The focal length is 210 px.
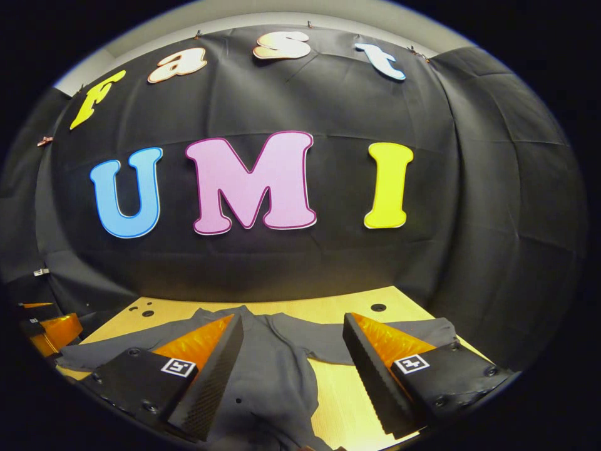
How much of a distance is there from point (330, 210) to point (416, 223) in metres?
0.372

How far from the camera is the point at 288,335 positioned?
1.527ft

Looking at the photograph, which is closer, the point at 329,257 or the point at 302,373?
the point at 302,373

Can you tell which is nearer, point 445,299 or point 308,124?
point 308,124

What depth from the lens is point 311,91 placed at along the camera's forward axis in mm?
518

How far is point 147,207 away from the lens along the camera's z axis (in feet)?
1.540

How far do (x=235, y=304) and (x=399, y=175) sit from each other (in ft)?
2.537

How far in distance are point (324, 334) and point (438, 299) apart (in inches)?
26.36

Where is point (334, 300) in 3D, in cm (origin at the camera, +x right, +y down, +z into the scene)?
(13.0, 31.4, 68.7)

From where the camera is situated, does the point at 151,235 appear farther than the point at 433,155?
No

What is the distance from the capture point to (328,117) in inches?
21.45

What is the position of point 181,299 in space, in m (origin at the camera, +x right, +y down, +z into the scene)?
(-0.429, 0.303, 0.590)

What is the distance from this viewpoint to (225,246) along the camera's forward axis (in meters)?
0.564

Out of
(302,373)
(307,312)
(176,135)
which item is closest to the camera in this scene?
(302,373)

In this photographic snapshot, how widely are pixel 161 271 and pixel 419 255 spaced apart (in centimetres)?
98.9

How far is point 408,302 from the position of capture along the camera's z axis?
0.625 meters

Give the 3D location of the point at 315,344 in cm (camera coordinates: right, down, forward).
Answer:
(4.4, 34.0, 42.7)

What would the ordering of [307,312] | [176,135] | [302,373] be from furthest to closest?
[307,312] → [176,135] → [302,373]

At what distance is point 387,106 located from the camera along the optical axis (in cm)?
57.8

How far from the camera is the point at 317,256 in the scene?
63.7 cm

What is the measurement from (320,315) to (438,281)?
0.630 m

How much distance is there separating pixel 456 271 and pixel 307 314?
690 mm

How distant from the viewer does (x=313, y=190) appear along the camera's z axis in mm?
580
